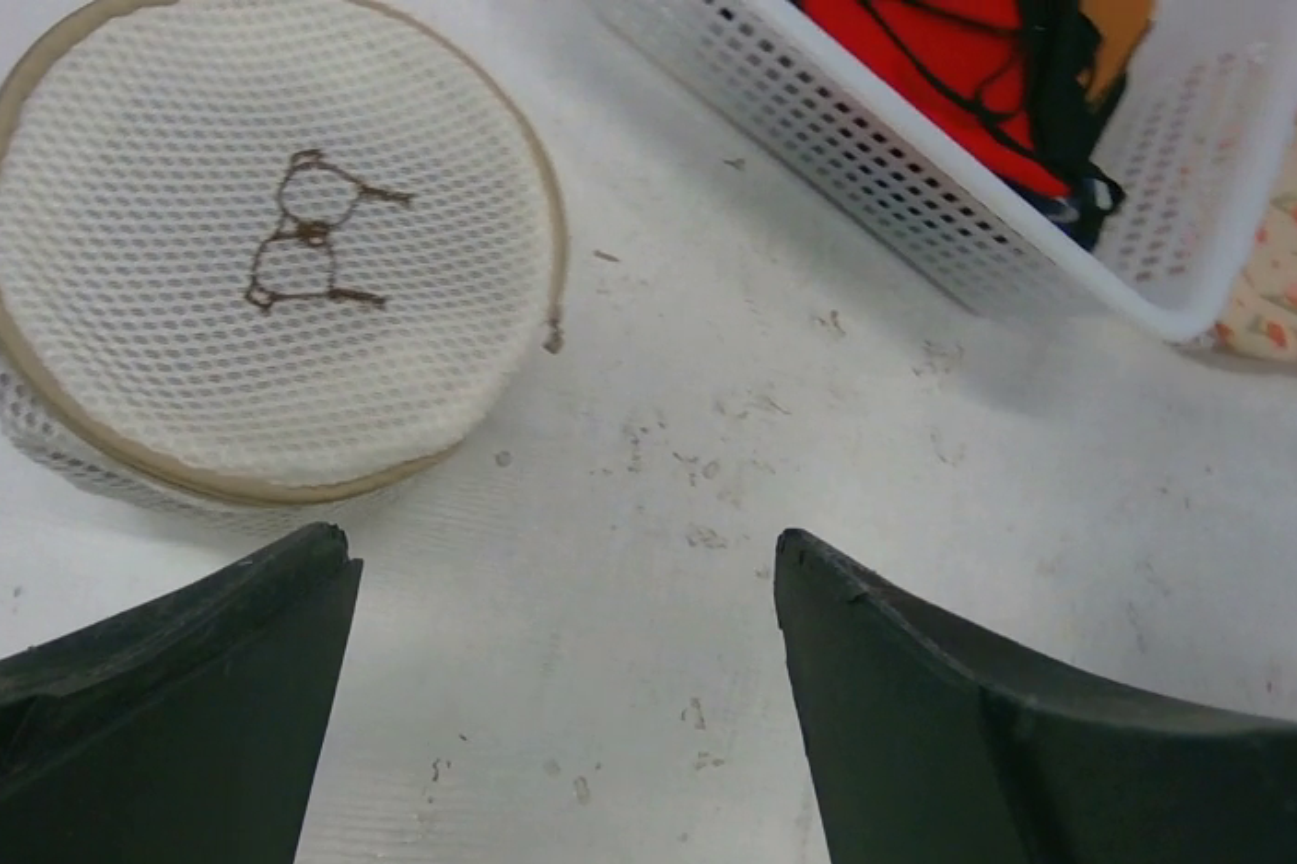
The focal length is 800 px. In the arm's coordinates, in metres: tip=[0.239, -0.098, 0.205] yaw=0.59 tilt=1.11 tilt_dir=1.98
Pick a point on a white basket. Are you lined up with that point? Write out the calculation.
White basket: pixel (1196, 139)
Going straight down, the gripper lands at: (422, 579)
Offset right in the picture ≈ 0.365 m
Offset up in the picture ≈ 0.224 m
Picture right, in the arm's axes = (cos(yaw), sin(yaw)) = (cos(0.59), sin(0.59)) = (0.831, 0.556)
Picture up, in the arm's axes = (-sin(yaw), cos(yaw)) = (-0.556, 0.831)
Move = offset right × picture right + offset up × picture up = 0.365 × (0.831, 0.556) + 0.224 × (-0.556, 0.831) = (0.179, 0.389) m
New position = tip + move = (0.239, -0.098) + (0.179, 0.389) = (0.418, 0.291) m
Distance to move = √(0.179² + 0.389²) = 0.428 m
Lined up (within 0.02 m)? 0.428 ≥ 0.02, so no
